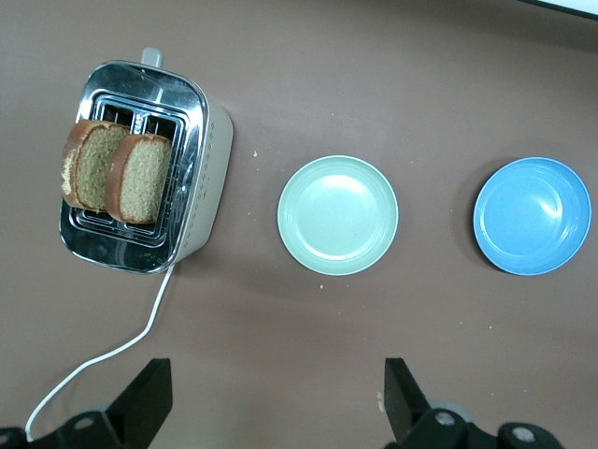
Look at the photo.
- pixel (404, 311) depth (from camera): 642 mm.
- camera proximity pixel (66, 185) vs pixel (66, 268): Pixel (66, 185).
- depth to pixel (552, 162): 587 mm.
- range to pixel (273, 131): 604 mm.
- sensor-to-pixel (482, 90) distance: 597 mm.
- pixel (299, 248) depth: 613 mm.
- dist pixel (299, 248) to pixel (66, 268): 411 mm.
- pixel (273, 131) to pixel (404, 311) dist: 387 mm.
